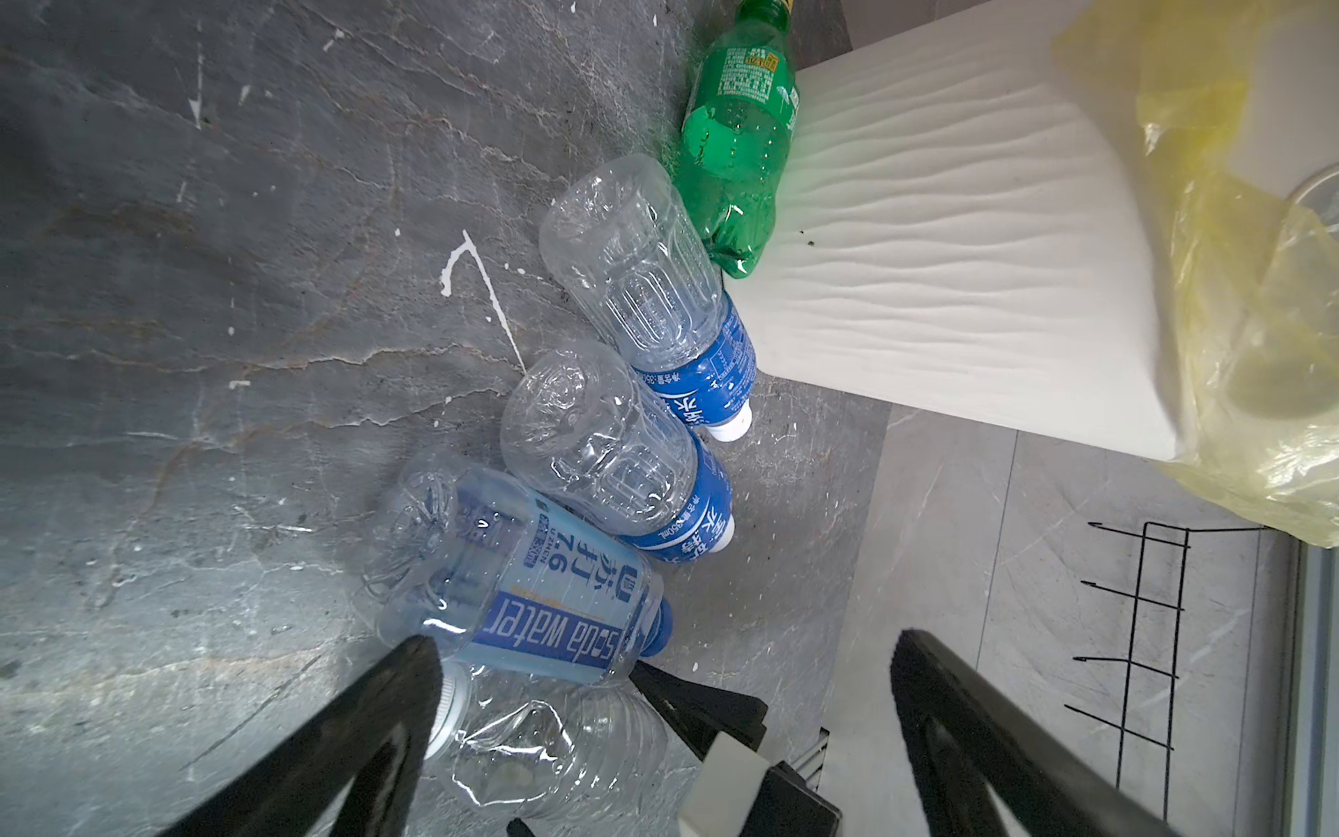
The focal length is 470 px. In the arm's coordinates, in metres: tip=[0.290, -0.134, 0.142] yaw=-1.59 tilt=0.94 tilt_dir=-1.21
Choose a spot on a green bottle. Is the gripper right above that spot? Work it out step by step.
Green bottle: pixel (746, 97)
Spot straight below the gripper: (446, 541)
Gap right in the image ~ 0.162 m
Gap up in the image ~ 0.167 m
Image right, in the arm's axes = (cos(yaw), sin(yaw)) = (cos(-1.59), sin(-1.59)) = (-0.019, -1.000)
Image up, in the arm's axes = (-sin(yaw), cos(yaw)) = (1.000, -0.019)
Move = gap right * image right + gap up * image up = 0.162 * (-0.019, -1.000) + 0.167 * (1.000, -0.019) = (0.164, -0.165) m
Goal = tip + move = (0.290, -0.134) + (0.164, -0.165) = (0.454, -0.299) m
Length of the move = sqrt(0.164**2 + (-0.165)**2) = 0.233 m
Lined up (within 0.02 m)? 0.233 >= 0.02, so no
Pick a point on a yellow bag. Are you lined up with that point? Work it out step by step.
Yellow bag: pixel (1164, 54)
Spot straight below the gripper: (446, 541)
Gap right in the image ~ 0.198 m
Gap up in the image ~ 0.154 m
Image right, in the arm's axes = (cos(yaw), sin(yaw)) = (cos(-1.59), sin(-1.59)) = (-0.019, -1.000)
Image up, in the arm's axes = (-sin(yaw), cos(yaw)) = (1.000, -0.019)
Move = gap right * image right + gap up * image up = 0.198 * (-0.019, -1.000) + 0.154 * (1.000, -0.019) = (0.150, -0.201) m
Goal = tip + move = (0.290, -0.134) + (0.150, -0.201) = (0.440, -0.335) m
Length of the move = sqrt(0.150**2 + (-0.201)**2) = 0.251 m
Lined up (within 0.02 m)? 0.251 >= 0.02, so no
